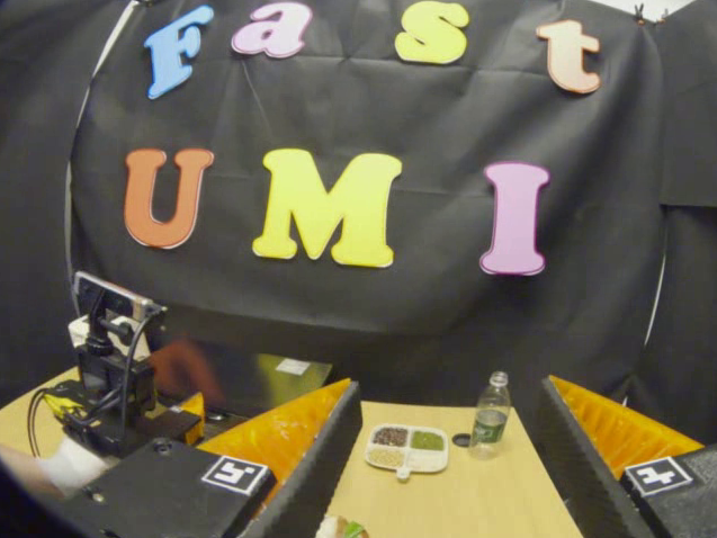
Let me know the depth of the divided dish at (x=406, y=449). Give it in meters. A rough figure will do. Just the number. Answer: 0.59
Distance of the surface at (x=307, y=74) from the lens? Give it in meters. A rough figure will do. Just the number. Answer: 0.77
the depth at the surface at (x=258, y=299)? Give it in meters. A rough figure will do. Just the number. Answer: 0.86
How far into the scene is the surface at (x=390, y=83), counting from the camera? Give it in meters. A rough figure will do. Just the number. Answer: 0.75
The surface at (x=673, y=396) is less than 0.2 m from camera, true? Answer: no
Quick one: depth of the surface at (x=381, y=367)? Give it in meters. A rough figure will do. Just the number. Answer: 0.84
Estimate how far from the lens the surface at (x=572, y=375) is. Give it in meters. A rough figure will do. Just the number. Answer: 0.77
How far back from the lens is the surface at (x=449, y=322)? Give it in meters. A rough figure will do. Just the number. Answer: 0.80
